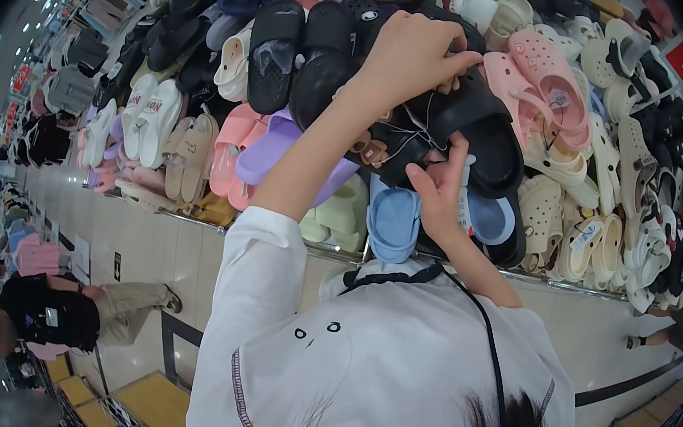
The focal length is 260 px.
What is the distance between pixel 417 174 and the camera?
0.239 m

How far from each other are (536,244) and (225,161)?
29.40 inches

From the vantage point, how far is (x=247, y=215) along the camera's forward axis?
27.4cm

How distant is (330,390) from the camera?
15.9 centimetres

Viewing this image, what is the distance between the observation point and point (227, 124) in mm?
561

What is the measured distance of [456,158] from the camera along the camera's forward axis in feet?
0.783

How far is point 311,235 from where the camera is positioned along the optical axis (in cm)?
66.9

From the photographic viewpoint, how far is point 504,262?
1.419ft

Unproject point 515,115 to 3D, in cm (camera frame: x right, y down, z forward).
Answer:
(27.4, -15.9, 31.8)

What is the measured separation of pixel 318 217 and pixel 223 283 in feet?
1.134

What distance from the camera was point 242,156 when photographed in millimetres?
451

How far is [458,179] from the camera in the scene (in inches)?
9.83

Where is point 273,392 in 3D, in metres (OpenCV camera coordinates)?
(-0.049, 0.129, 0.149)

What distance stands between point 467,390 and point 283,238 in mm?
234

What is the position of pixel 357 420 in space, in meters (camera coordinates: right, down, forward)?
(0.012, 0.144, 0.137)

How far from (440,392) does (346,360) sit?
0.281 ft
